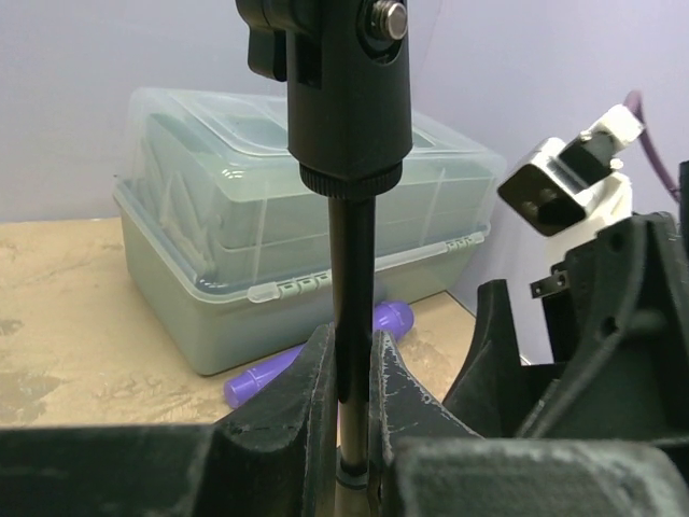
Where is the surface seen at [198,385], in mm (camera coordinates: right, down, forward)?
(-134, 117, 440)

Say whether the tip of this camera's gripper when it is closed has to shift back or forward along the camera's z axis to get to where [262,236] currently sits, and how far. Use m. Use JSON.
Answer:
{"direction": "forward", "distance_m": 0.232}

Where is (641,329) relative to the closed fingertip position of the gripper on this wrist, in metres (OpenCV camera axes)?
(0.098, -0.001, 0.003)

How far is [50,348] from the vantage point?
43.5 centimetres

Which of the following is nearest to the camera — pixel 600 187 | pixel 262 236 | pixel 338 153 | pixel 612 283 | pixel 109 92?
pixel 338 153

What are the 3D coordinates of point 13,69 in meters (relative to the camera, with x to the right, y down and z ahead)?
(-0.339, -0.194, 0.502)

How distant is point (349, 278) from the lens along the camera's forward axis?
4.32 inches

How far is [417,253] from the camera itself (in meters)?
0.526

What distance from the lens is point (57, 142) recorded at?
22.00 inches

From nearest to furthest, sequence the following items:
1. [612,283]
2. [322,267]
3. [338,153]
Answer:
[338,153]
[612,283]
[322,267]

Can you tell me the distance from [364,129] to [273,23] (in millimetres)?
24

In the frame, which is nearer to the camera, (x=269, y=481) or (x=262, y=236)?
(x=269, y=481)

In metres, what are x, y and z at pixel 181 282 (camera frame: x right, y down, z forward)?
(-0.130, 0.019, 0.383)

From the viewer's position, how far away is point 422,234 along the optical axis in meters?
0.531

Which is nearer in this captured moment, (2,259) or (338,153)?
(338,153)

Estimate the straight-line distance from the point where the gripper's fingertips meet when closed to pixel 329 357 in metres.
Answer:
0.035

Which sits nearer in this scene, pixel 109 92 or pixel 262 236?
pixel 262 236

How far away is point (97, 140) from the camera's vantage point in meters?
0.579

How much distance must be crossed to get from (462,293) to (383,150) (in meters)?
0.666

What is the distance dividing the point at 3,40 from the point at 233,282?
1.172 ft

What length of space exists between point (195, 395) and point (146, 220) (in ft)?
0.541

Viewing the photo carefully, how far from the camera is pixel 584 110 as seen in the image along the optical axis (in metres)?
0.557

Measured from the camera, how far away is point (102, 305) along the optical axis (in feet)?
1.630

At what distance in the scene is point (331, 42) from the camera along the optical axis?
0.262 feet

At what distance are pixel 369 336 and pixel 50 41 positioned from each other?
1.813 ft

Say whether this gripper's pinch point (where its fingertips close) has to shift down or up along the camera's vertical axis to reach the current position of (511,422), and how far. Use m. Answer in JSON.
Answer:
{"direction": "down", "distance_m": 0.059}

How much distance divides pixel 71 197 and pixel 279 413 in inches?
24.39
